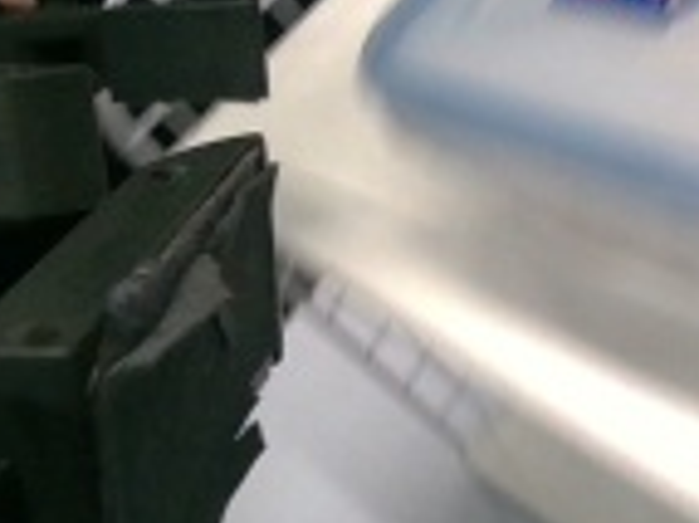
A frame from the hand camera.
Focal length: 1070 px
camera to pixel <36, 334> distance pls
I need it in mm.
73 mm.
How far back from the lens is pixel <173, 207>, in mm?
87 mm.
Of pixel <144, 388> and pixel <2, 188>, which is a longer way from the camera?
Pixel <2, 188>.
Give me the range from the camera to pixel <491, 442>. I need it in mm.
460 mm.
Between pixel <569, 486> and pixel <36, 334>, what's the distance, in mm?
376 mm.
